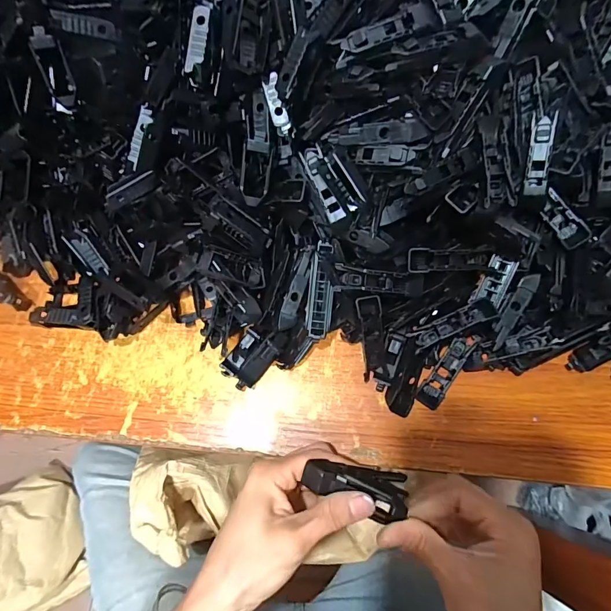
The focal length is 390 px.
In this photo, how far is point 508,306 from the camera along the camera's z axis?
11.97 inches

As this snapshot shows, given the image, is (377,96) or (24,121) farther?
(24,121)

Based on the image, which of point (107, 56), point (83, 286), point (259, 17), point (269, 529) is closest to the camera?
point (269, 529)

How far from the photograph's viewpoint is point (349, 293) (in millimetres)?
327

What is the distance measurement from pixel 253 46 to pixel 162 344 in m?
0.239

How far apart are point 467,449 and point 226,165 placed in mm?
289

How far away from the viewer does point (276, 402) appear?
1.049 feet

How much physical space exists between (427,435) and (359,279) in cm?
13.4

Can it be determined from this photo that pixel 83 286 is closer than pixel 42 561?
Yes

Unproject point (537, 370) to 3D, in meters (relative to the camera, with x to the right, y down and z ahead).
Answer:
(0.190, 0.053, 0.319)

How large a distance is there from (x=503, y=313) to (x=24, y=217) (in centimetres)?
41.4

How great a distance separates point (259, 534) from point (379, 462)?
11.3 centimetres

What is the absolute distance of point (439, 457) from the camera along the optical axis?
30.0 cm

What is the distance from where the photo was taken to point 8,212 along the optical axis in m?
0.341

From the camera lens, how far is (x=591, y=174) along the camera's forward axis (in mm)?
301

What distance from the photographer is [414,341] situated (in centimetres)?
31.6

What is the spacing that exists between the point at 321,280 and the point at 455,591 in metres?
0.216

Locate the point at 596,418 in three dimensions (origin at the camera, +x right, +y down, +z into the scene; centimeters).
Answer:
(22.7, 8.8, 30.4)

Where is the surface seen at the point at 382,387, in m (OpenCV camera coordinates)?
(0.062, 0.066, 0.315)

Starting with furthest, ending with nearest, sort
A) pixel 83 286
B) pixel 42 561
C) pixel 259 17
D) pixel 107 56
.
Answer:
pixel 42 561, pixel 83 286, pixel 107 56, pixel 259 17

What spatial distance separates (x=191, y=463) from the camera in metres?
0.406

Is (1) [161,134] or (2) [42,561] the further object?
(2) [42,561]

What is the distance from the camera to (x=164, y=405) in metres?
0.322
